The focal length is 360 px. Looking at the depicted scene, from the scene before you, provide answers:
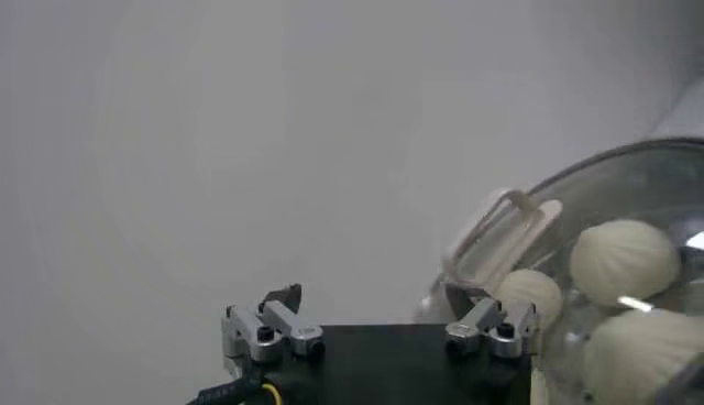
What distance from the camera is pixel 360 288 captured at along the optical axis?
61.0 cm

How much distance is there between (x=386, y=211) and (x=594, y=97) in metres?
0.492

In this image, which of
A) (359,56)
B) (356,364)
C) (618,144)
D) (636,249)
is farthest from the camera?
(618,144)

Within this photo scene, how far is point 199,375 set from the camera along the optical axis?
0.559 m

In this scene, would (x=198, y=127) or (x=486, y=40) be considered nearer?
(x=198, y=127)

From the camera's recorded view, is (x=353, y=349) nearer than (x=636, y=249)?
Yes

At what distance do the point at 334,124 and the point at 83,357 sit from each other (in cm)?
53.1

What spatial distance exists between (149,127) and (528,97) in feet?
2.238

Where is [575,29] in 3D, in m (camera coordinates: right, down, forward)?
(0.447, -0.358, 0.726)

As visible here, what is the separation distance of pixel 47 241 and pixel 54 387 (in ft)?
0.706

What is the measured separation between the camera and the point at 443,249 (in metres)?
0.639

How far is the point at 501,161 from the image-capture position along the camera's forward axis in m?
0.672

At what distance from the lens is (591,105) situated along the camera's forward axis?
0.716 meters

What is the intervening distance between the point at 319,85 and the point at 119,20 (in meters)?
0.336

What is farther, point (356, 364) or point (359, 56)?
point (359, 56)

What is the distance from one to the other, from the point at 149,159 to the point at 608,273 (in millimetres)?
618

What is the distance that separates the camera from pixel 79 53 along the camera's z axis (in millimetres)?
566

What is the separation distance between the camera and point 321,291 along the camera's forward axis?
0.600 m

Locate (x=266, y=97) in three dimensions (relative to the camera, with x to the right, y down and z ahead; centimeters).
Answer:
(-15.1, -18.4, 61.3)

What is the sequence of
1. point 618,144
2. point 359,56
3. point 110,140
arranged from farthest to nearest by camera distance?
point 618,144 > point 359,56 > point 110,140

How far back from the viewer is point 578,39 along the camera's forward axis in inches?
28.51

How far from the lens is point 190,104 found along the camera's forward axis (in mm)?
592

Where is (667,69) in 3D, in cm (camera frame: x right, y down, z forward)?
(66.0, -28.8, 75.8)
